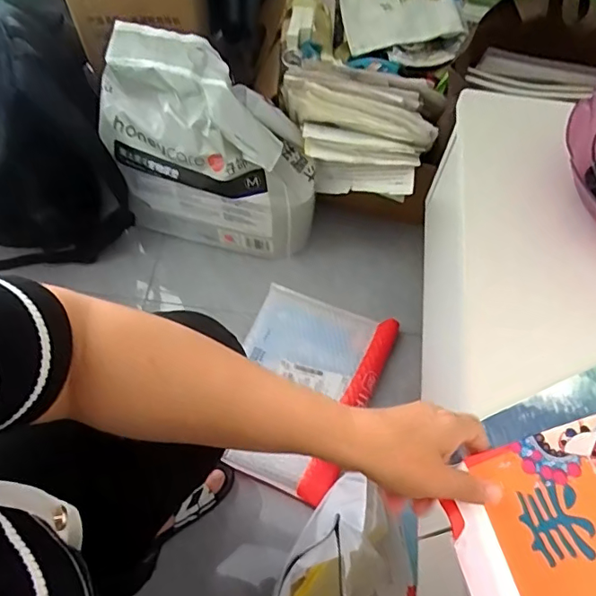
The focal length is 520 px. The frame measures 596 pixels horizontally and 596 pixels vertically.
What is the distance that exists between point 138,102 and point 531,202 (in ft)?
2.101

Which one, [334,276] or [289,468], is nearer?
[289,468]

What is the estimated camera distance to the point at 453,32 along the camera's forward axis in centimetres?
91.1

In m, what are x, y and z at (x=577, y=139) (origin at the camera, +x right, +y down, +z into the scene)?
(0.294, -0.161, 0.567)

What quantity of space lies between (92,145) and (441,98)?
1.823 ft

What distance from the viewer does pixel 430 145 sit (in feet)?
2.825

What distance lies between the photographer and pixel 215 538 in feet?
2.535

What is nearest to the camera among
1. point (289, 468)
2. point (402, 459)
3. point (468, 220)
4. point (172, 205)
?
point (402, 459)

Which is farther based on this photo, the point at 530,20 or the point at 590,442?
the point at 530,20

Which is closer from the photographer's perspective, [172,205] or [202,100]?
[202,100]

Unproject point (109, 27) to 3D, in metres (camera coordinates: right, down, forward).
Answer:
(-0.322, -0.452, 0.966)

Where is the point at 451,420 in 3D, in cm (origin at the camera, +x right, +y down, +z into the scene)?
(10.9, 8.8, 35.5)

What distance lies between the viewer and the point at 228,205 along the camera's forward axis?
36.00 inches

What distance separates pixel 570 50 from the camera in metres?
0.809

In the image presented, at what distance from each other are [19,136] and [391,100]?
0.557 m

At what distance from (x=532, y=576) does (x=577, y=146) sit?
0.436 meters

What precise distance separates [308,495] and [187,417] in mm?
507

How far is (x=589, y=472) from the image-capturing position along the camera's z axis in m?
0.397

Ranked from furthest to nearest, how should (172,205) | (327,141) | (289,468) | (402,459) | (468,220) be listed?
(172,205), (327,141), (289,468), (468,220), (402,459)

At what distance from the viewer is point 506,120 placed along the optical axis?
0.655m

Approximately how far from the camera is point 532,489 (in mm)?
379

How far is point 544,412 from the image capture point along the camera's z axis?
44.4 cm

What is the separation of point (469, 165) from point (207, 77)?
16.81 inches
